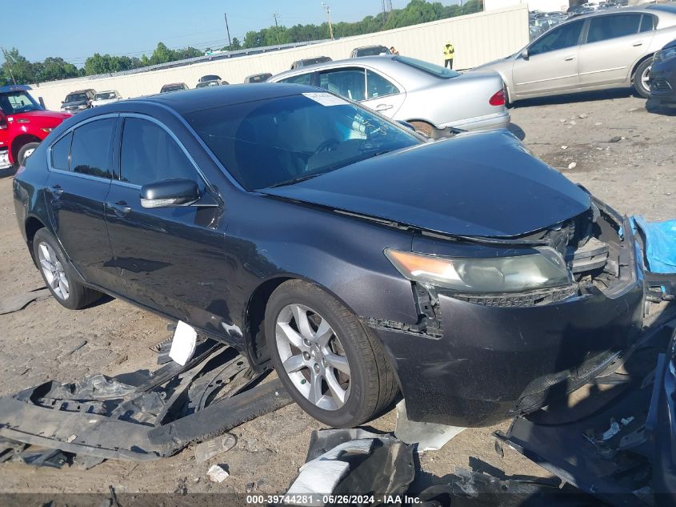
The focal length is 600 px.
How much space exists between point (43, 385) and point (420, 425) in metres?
2.45

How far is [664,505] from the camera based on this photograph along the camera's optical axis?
182 centimetres

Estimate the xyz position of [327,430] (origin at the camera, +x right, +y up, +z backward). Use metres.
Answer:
(-0.05, -0.88, -3.01)

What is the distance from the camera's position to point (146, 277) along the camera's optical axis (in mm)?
3926

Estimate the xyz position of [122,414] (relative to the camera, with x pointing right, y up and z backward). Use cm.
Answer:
(-125, -93, -350)

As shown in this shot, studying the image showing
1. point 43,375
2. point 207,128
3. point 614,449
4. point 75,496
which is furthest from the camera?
point 43,375

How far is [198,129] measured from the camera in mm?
3629

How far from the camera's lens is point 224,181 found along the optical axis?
3.35 meters

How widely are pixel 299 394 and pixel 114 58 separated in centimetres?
8381

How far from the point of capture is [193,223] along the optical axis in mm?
3426

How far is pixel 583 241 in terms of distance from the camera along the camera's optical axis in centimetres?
313

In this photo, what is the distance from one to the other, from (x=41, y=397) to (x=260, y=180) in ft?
6.54

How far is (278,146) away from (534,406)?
2.07m

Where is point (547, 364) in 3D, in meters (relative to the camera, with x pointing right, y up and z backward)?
(0.86, -0.46, -2.49)

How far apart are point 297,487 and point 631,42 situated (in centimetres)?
1089

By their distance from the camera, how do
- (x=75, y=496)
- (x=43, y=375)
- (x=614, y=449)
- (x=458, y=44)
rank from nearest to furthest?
(x=614, y=449), (x=75, y=496), (x=43, y=375), (x=458, y=44)

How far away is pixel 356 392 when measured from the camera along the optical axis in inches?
112

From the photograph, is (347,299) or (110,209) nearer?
(347,299)

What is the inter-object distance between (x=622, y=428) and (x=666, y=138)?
675cm

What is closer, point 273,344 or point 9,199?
point 273,344

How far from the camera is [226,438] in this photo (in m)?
3.23

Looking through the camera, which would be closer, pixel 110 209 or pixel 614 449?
pixel 614 449

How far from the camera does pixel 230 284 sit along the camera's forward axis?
10.8 feet
